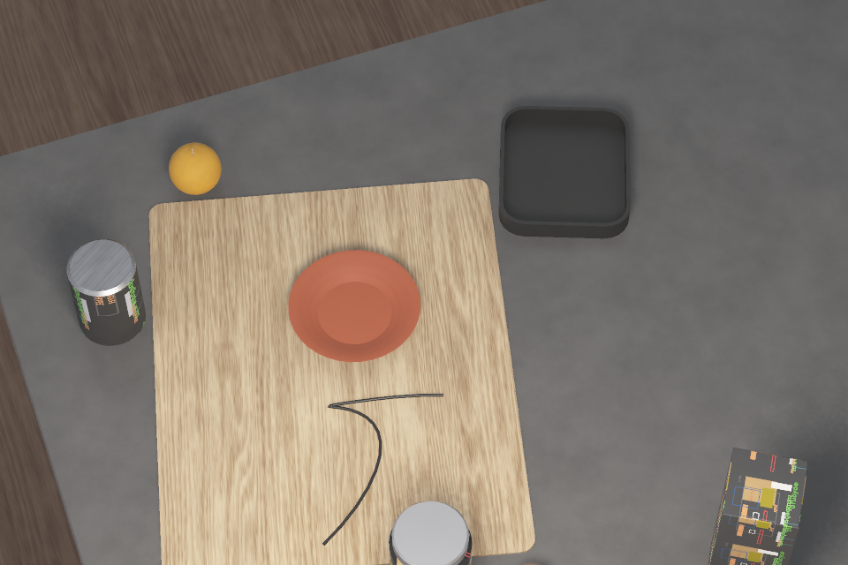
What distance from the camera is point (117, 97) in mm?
3834

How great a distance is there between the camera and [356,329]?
2542 millimetres

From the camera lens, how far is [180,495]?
243.6 cm

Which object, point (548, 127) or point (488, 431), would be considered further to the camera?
point (548, 127)

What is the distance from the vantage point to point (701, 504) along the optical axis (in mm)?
2431

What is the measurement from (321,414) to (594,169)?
44.7 centimetres

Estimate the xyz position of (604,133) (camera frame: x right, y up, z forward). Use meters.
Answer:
(0.211, 0.174, 2.690)

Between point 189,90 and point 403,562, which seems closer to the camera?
point 403,562

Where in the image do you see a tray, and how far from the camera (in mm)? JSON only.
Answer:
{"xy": [564, 172], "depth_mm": 2660}

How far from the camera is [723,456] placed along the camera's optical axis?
2.462m

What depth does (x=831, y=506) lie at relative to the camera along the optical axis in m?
2.430

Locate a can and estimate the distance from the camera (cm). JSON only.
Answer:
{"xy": [106, 291], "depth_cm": 244.8}

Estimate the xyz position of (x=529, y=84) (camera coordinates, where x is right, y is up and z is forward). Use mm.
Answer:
(125, 235, 2733)

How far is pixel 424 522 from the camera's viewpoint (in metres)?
2.254

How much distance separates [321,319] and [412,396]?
14.0cm

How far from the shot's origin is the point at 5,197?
8.686 feet

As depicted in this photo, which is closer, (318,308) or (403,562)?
(403,562)

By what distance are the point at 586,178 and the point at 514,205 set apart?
0.091 meters

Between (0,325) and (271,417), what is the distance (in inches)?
47.87
